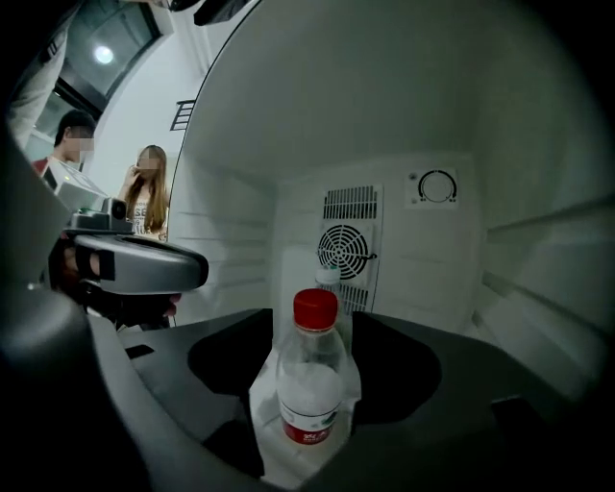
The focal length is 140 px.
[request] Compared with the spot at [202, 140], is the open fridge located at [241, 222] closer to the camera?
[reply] no
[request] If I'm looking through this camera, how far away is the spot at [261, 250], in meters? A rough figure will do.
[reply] 0.31 meters
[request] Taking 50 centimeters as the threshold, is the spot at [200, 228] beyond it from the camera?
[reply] no
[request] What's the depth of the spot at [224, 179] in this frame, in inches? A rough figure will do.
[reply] 10 inches
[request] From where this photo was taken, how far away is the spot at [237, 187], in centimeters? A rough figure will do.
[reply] 27 centimeters
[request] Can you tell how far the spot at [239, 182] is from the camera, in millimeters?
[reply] 269 millimeters
